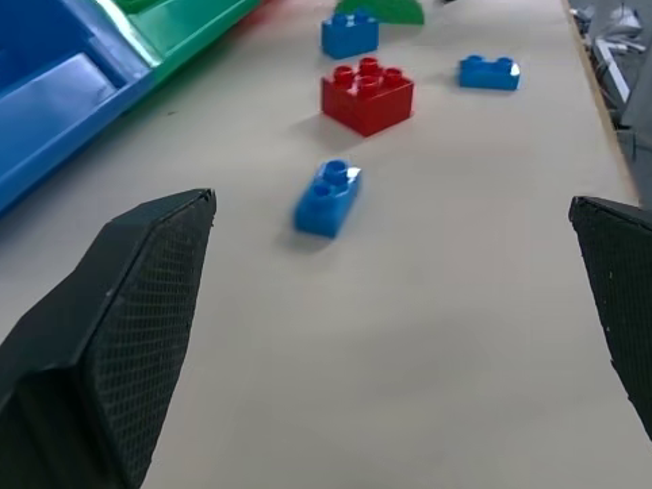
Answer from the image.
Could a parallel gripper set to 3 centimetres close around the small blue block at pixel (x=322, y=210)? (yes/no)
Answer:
yes
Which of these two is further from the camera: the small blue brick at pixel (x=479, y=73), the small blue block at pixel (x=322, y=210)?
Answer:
the small blue brick
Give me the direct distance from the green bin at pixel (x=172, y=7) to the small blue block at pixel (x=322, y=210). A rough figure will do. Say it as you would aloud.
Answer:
thirteen centimetres
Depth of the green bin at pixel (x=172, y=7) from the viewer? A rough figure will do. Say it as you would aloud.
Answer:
twenty-five centimetres
